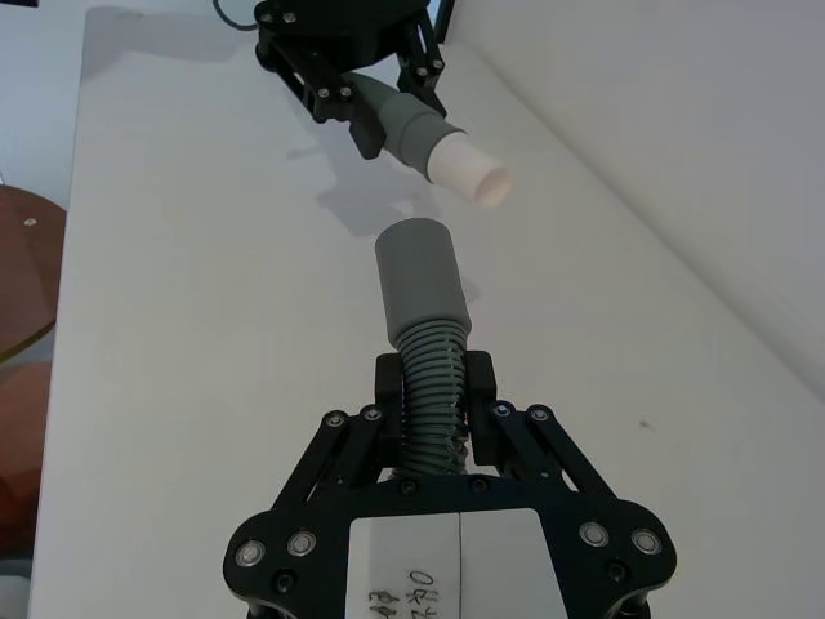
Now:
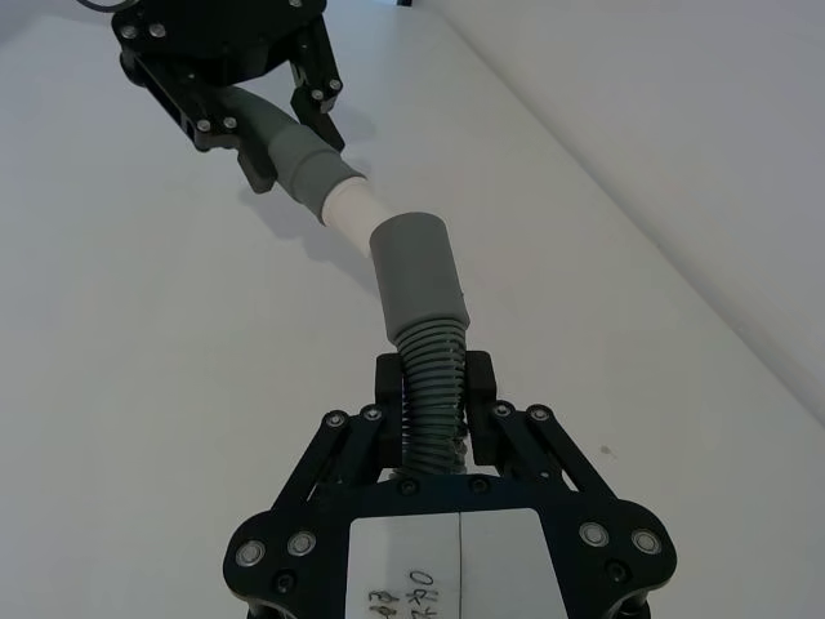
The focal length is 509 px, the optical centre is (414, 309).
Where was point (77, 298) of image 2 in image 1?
[187, 286]
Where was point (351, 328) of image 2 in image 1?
hidden
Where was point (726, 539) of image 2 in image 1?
[758, 499]
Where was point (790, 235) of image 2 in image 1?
[805, 244]
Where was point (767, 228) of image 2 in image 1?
[784, 239]
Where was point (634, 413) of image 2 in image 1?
[672, 394]
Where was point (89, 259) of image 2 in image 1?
[193, 255]
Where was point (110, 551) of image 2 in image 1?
[238, 488]
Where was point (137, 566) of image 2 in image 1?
[262, 501]
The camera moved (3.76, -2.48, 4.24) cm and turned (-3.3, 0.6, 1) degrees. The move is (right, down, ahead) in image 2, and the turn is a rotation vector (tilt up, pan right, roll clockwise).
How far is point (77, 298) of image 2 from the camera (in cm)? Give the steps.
Same point in image 1: (187, 286)
Lens distortion: small
Without the rotation = (187, 286) rotated by (3.3, -0.6, -1) degrees = (179, 260)
Shift in x = 179 - 77 = 102 px
Pixels from centre = 179 - 414 = -235 px
Depth = (focal length · move right - pixels from centre · move ahead) / shift = (509 · 3.76 - (-235) · 4.24) / 102 = (1913.84 - (-996.4)) / 102 = 2910.24 / 102 = 28.5 cm
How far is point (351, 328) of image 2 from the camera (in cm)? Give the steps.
Same point in image 1: hidden, so can't triangulate
Depth by eye ≈ 28.8 cm
